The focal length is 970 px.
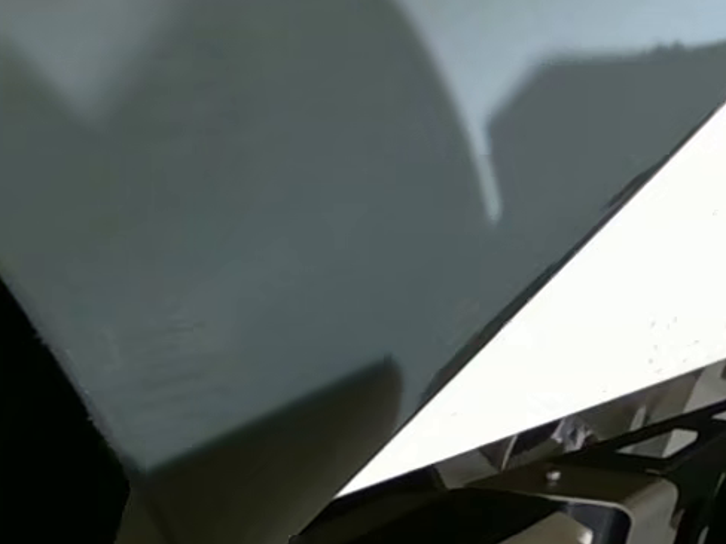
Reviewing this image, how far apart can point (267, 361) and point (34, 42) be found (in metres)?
0.030

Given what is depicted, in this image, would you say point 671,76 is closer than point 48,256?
No

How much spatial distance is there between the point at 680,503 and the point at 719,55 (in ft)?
1.744

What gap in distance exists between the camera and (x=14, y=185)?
6.9 cm

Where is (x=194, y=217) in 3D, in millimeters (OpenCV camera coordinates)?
(-12, -4, 75)

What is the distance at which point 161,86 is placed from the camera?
77mm

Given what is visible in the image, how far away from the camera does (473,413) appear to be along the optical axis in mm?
288

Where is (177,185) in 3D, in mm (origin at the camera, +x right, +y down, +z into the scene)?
(-14, -7, 75)

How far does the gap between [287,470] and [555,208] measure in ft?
0.130

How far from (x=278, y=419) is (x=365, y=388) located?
0.034ft

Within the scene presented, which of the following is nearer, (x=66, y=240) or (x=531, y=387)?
(x=66, y=240)

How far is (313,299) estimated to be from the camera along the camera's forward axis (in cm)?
8.1

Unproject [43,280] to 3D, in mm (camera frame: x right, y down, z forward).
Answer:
(-21, 1, 69)

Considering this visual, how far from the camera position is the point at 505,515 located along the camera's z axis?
49.9 centimetres

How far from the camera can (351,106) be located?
8.3 centimetres

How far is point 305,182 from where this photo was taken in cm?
8.0

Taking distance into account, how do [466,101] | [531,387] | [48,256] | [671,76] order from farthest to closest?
[531,387] → [671,76] → [466,101] → [48,256]

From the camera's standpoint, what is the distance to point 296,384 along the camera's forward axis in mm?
82

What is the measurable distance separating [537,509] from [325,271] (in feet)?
1.486

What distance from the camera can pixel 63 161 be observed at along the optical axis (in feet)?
0.235

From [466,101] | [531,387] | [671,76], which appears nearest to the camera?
[466,101]

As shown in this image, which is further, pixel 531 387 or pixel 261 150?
pixel 531 387
